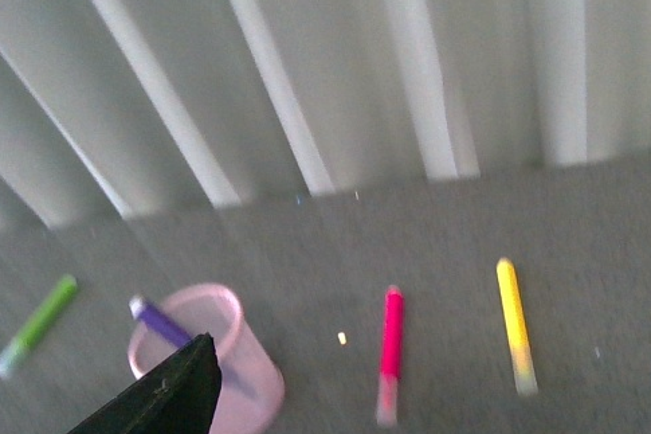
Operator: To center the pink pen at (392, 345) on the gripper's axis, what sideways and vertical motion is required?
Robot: 0.2 centimetres left and 24.1 centimetres down
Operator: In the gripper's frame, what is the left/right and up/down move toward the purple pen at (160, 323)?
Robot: 17.5 centimetres left and 18.6 centimetres down
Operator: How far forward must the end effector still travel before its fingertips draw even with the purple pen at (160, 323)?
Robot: approximately 23.2 centimetres
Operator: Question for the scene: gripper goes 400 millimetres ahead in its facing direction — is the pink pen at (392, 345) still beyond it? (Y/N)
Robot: N
